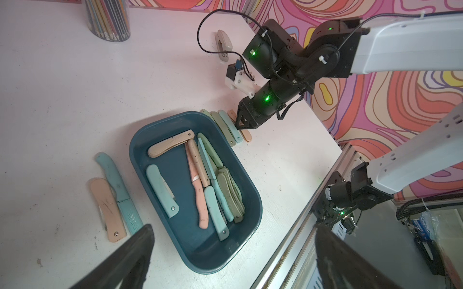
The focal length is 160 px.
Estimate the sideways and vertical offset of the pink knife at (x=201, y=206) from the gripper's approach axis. 2.2 inches left, 5.9 inches down
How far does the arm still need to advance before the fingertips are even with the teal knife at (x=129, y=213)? 4.6 inches
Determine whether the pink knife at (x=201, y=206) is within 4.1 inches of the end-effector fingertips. no
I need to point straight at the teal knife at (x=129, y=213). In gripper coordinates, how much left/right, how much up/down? 6.4 inches left, 4.8 inches down
